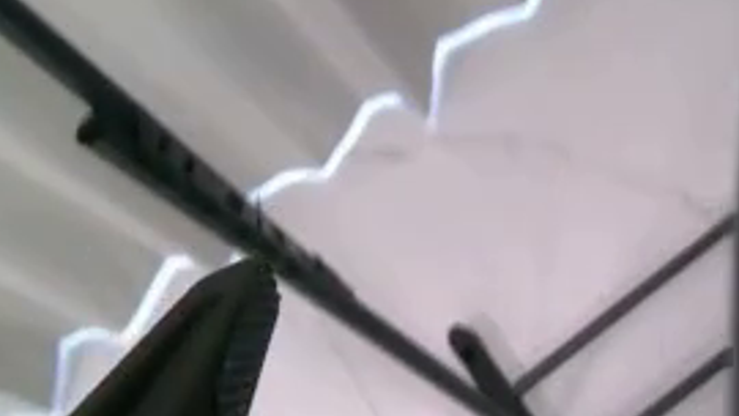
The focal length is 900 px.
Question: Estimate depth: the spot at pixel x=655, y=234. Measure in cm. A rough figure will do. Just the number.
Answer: 118

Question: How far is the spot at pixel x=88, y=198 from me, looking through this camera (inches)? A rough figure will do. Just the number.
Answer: 54

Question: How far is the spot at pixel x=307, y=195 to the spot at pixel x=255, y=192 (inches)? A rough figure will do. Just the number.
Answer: 3

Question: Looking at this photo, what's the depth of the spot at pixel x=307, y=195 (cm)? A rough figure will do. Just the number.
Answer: 153

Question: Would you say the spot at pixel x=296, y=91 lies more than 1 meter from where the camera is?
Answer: yes

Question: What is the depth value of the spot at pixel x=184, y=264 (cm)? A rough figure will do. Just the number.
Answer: 152

